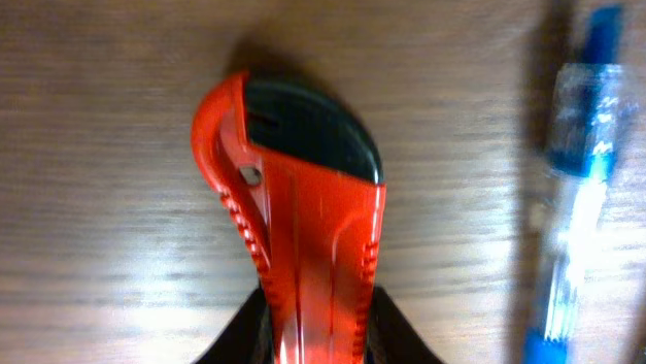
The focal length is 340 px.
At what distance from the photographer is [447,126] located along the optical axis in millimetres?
76

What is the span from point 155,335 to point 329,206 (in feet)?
0.245

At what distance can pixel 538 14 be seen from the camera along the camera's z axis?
0.217 feet

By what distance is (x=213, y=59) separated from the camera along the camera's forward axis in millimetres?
67

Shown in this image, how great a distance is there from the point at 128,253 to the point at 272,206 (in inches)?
1.81

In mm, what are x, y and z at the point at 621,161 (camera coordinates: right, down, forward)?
(74, -5, 82)

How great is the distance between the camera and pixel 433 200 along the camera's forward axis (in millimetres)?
85

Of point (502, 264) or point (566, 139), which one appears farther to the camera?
point (502, 264)

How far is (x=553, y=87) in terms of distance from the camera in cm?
7.3

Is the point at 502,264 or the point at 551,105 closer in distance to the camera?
the point at 551,105

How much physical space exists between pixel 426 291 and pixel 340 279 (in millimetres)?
35

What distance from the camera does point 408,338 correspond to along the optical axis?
0.064m

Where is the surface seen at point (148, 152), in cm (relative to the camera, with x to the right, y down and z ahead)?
(-4.0, -0.7, 7.6)

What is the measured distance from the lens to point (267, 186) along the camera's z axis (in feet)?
0.233

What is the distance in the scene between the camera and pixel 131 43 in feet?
0.215

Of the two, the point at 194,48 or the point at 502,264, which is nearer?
the point at 194,48

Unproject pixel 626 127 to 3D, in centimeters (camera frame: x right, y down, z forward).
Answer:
(7.1, -1.3, 7.8)

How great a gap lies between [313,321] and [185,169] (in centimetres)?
4.7

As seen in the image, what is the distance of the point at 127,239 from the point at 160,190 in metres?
0.019

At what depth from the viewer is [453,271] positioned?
0.314 feet

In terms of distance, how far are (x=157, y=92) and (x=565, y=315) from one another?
0.403 ft
